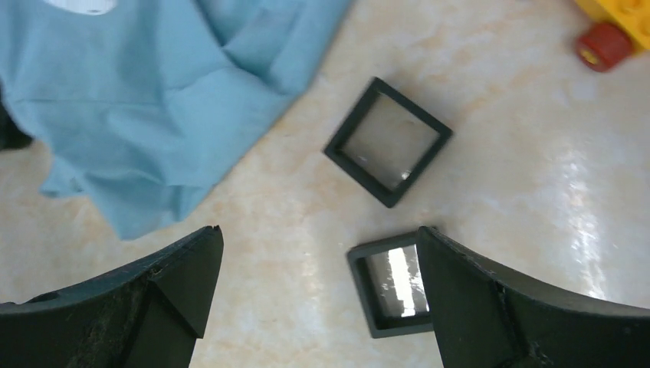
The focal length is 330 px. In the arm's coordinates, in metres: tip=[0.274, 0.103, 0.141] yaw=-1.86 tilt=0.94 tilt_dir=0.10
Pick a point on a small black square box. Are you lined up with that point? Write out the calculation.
Small black square box: at (389, 195)
Going straight down, the gripper lands at: (391, 208)
Error right in the image: about 0.003 m
Error up in the image: about 0.012 m
Image right, in the arm's axes = (cos(yaw), sin(yaw)) = (cos(-1.86), sin(-1.86)) = (-0.285, -0.958)
Image up, in the arm's axes = (-sin(yaw), cos(yaw)) = (0.958, -0.285)
Move = error right * image right + error up * image up = 0.003 * (-0.285, -0.958) + 0.012 * (0.958, -0.285) = (0.011, -0.006) m
Target = tip + move = (0.274, 0.103) + (0.011, -0.006) = (0.285, 0.097) m
Length of the move = sqrt(0.011^2 + (-0.006)^2) = 0.013 m
Lined up (within 0.02 m)? 0.013 < 0.02, so yes
